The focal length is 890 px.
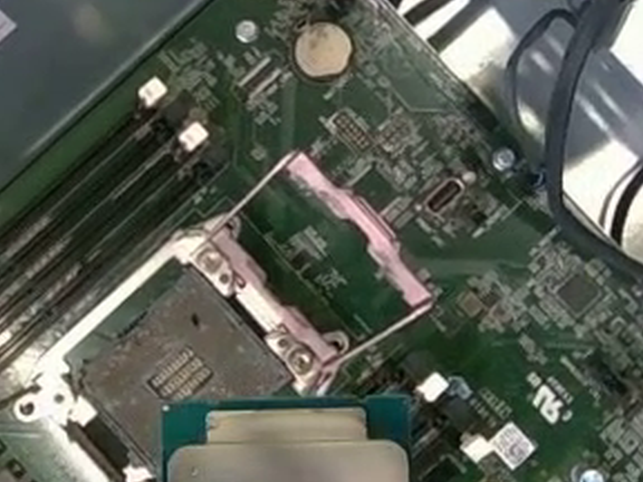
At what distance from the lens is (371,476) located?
0.160 meters

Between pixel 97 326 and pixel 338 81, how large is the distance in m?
0.120

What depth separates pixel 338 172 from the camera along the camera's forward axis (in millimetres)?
313

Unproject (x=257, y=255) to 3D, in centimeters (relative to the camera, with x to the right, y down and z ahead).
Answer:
(-2.3, 0.5, 31.0)

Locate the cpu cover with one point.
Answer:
(360, 219)

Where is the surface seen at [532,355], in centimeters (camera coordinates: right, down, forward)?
(7.2, 3.9, 31.7)

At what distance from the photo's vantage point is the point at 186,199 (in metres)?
0.305

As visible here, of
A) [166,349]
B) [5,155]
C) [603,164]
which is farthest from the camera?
[603,164]

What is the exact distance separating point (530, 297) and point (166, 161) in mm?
135

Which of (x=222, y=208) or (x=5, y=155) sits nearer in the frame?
(x=5, y=155)

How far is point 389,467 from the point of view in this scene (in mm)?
161

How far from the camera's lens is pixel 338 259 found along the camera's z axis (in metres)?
0.313

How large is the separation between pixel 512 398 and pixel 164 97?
0.158 metres

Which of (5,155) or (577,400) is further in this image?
(577,400)

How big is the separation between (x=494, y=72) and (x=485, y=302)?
3.35 inches

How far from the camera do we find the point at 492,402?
31.6 centimetres

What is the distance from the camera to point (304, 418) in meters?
0.167

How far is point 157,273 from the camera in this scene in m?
0.305
